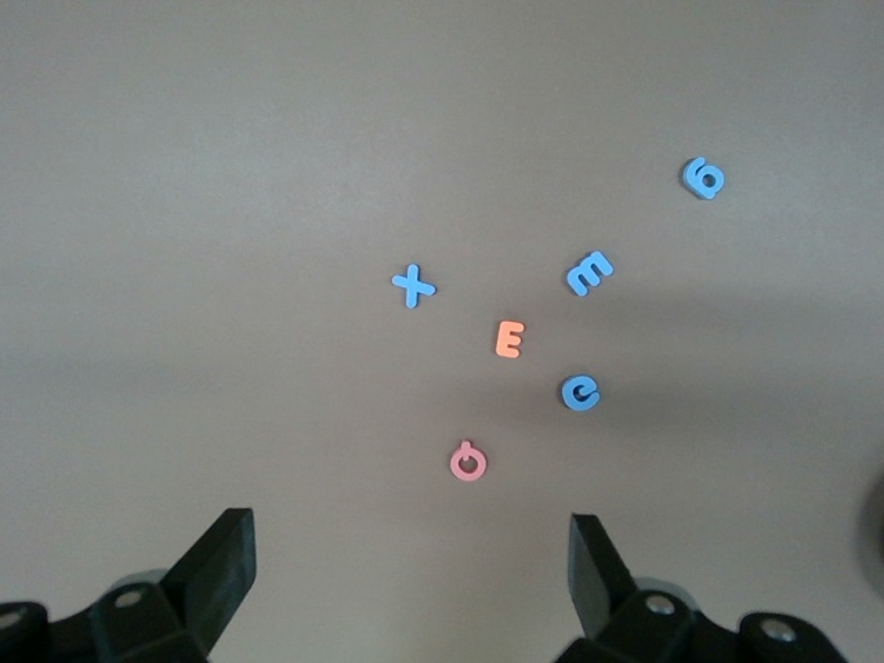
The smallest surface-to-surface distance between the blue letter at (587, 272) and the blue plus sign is 11.5 centimetres.
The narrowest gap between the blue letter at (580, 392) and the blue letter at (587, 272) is 7.0 centimetres.
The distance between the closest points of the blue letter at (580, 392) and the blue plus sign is 14.2 centimetres.
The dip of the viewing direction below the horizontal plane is 79 deg.
